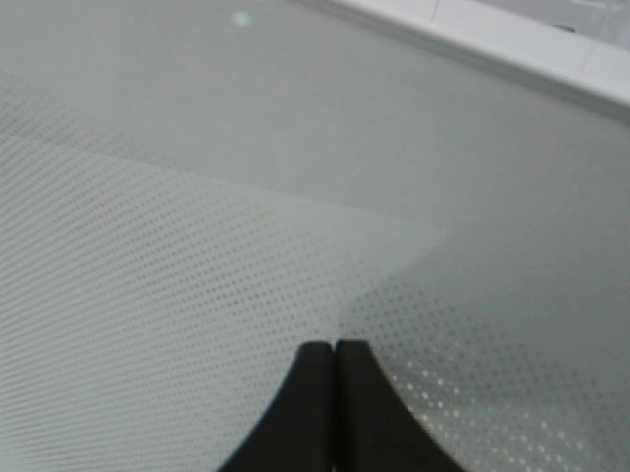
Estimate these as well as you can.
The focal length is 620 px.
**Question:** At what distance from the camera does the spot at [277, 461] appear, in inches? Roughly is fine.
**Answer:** About 3 inches

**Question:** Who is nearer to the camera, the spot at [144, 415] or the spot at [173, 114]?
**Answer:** The spot at [173, 114]

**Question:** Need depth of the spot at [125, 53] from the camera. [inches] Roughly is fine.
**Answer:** About 5 inches

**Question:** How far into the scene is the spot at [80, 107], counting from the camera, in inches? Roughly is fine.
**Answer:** About 6 inches

